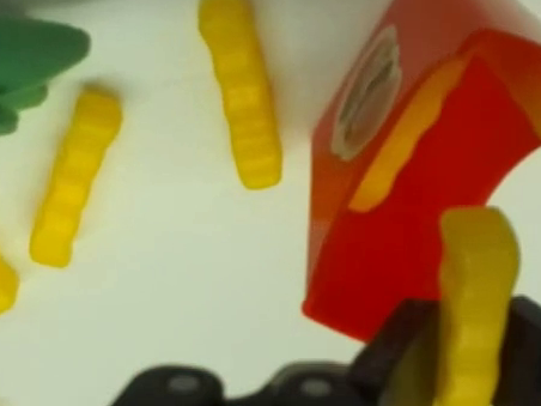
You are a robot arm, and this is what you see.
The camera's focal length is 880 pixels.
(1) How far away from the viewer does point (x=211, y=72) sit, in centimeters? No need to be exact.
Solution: 23 cm
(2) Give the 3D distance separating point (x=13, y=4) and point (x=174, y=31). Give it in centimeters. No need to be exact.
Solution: 4 cm
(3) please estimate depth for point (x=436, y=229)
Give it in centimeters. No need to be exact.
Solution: 20 cm
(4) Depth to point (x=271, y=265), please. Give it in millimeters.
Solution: 267 mm
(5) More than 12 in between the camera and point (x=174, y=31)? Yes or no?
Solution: No
